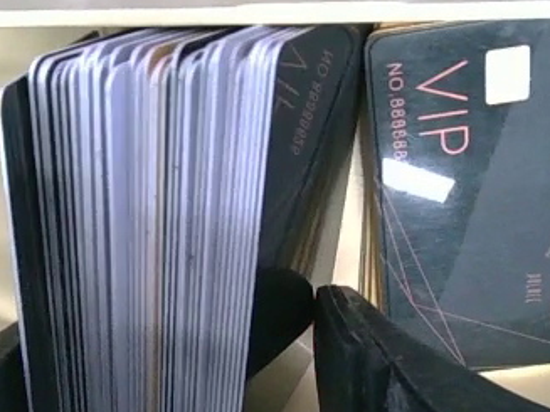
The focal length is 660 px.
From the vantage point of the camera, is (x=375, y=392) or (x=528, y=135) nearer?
(x=375, y=392)

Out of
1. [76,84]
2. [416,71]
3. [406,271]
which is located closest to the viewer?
[76,84]

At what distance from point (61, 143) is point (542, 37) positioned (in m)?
0.088

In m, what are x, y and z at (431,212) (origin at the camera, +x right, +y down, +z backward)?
(0.032, 0.001, -0.138)

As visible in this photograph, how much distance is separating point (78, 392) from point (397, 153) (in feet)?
0.242

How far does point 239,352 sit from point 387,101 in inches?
2.20

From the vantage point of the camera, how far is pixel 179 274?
0.095m

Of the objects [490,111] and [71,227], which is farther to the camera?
[490,111]

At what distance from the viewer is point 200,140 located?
88 mm

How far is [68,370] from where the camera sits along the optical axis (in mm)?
101

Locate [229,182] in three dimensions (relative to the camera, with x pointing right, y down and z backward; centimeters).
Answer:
(-0.6, -0.3, -9.0)

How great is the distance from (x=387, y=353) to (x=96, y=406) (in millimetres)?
46

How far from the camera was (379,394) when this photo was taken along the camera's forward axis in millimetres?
88

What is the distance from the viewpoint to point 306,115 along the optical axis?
4.06 inches

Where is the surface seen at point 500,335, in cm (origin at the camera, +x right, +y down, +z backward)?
(5.1, 2.9, -15.1)

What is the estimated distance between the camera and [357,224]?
152mm

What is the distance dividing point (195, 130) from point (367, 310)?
0.053 metres

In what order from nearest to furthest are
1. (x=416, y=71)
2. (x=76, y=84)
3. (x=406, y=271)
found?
(x=76, y=84), (x=416, y=71), (x=406, y=271)

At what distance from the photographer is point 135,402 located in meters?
0.103

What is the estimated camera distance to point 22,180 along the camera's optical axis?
88mm

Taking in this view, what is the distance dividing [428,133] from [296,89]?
0.043 metres

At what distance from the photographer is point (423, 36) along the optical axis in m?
0.121

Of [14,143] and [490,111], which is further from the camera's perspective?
[490,111]
